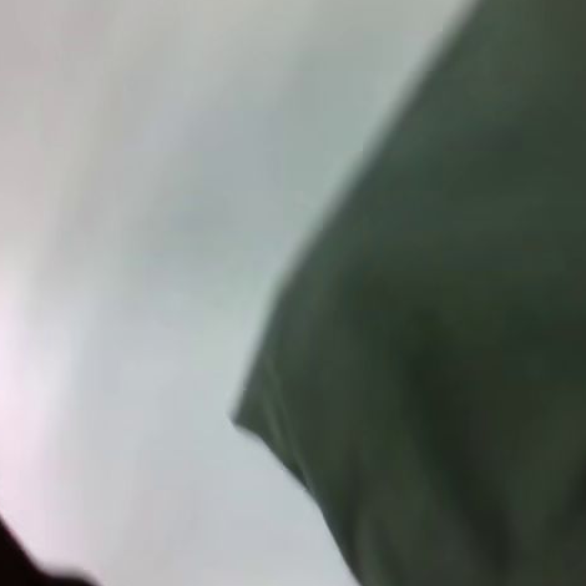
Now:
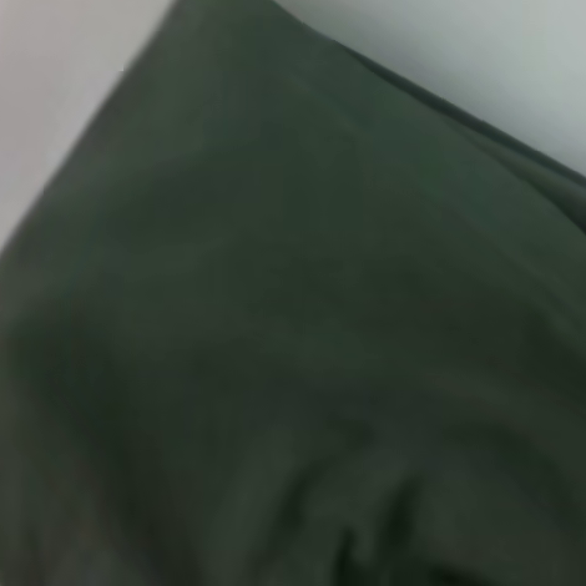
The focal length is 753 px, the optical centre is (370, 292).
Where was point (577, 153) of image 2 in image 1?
out of view
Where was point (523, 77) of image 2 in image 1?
out of view
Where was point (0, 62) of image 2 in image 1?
[320, 34]
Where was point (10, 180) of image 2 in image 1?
[323, 137]
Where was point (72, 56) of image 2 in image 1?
[383, 26]
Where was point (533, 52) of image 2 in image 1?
out of view
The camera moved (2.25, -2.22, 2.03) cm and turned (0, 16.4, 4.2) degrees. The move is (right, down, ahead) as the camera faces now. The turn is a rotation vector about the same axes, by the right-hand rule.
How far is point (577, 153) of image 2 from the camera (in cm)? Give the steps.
Match in image 1: out of view, so can't triangulate
Depth ≈ 26.0 cm
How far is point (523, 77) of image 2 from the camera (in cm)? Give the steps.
Match in image 1: out of view, so can't triangulate
Depth ≈ 26.9 cm
